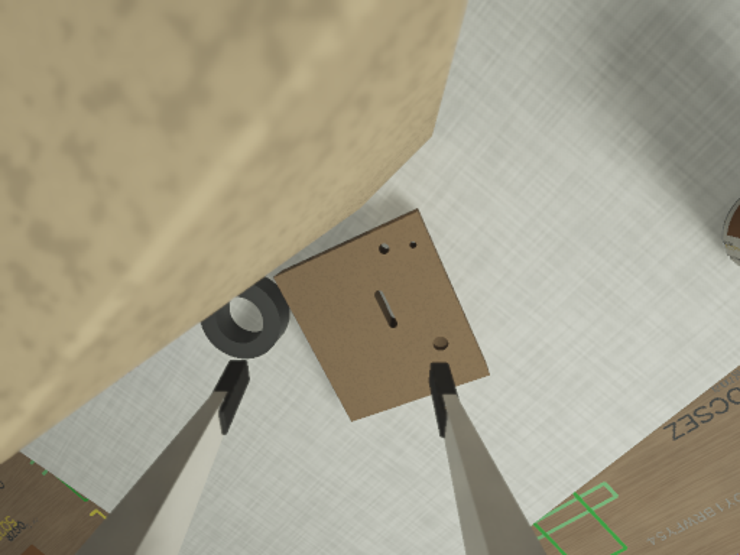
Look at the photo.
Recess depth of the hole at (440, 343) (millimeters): 5
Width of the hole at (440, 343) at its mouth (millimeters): 10
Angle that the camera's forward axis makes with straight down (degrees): 18
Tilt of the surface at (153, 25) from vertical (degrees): 90
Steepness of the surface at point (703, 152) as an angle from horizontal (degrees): 0
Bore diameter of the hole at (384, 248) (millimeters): 7
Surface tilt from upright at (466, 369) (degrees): 90
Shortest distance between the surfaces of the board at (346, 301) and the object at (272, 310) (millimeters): 7
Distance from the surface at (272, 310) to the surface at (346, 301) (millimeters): 48
